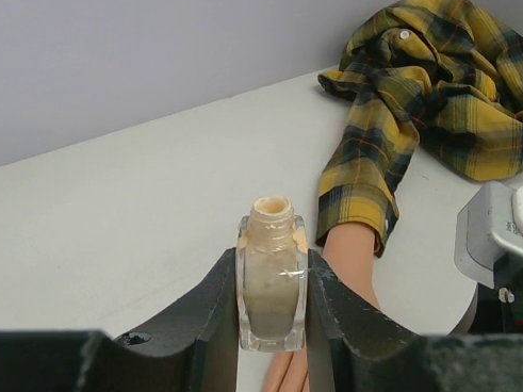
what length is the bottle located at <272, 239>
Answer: 4.6 cm
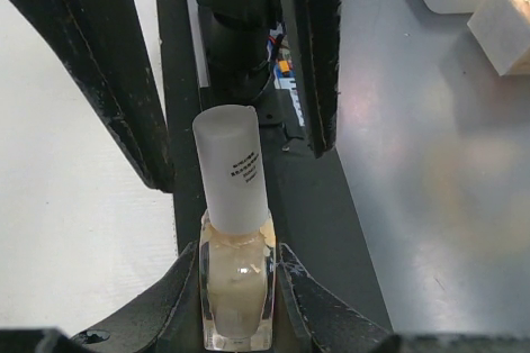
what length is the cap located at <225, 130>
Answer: 3.4 cm
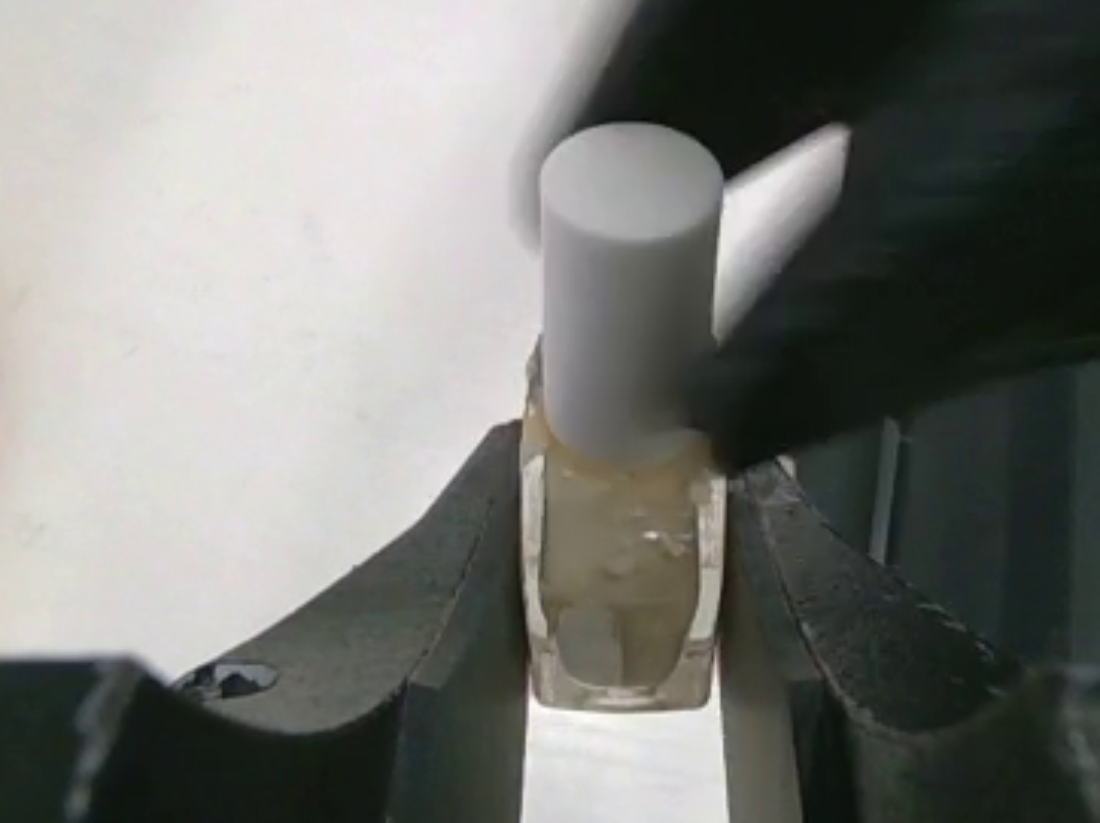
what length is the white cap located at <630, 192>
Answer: 3.2 cm
